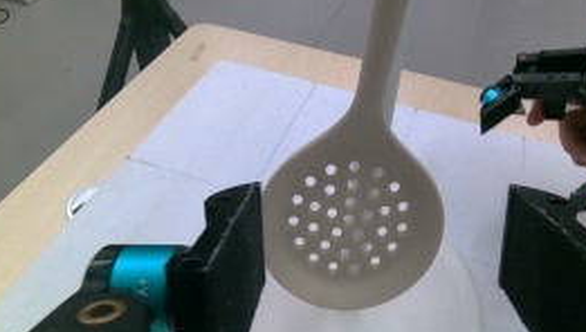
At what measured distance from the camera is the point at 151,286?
0.257 feet

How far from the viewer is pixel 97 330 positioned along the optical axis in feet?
0.209

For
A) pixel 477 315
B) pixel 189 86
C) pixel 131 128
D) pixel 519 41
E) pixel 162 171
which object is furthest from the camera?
pixel 519 41

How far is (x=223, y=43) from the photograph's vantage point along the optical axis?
2.243 ft

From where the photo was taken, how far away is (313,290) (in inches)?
11.23

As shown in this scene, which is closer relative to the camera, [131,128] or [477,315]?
[477,315]

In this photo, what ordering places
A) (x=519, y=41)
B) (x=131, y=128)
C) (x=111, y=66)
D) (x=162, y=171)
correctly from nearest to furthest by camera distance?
(x=162, y=171)
(x=131, y=128)
(x=111, y=66)
(x=519, y=41)

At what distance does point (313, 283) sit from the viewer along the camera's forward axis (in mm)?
284

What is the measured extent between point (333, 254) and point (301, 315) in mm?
105

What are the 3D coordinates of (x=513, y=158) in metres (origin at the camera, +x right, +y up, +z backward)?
(0.240, 0.009, -0.512)

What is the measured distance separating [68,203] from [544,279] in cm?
45.3

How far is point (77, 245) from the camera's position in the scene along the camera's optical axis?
418 mm

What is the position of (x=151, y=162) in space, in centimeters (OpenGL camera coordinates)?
(-13.7, 0.2, -49.3)

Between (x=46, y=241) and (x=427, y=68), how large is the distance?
4.862ft

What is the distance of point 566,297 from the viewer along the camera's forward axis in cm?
7.6

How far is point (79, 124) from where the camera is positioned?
149.3 cm

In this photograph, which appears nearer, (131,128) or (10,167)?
(131,128)

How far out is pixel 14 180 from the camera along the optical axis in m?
1.330

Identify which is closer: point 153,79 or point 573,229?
point 573,229

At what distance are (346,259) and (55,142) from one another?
1350 mm

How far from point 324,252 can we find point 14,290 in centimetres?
26.0

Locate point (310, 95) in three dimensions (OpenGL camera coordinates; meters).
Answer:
(0.022, 0.082, -0.578)

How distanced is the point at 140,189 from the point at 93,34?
1.570 m
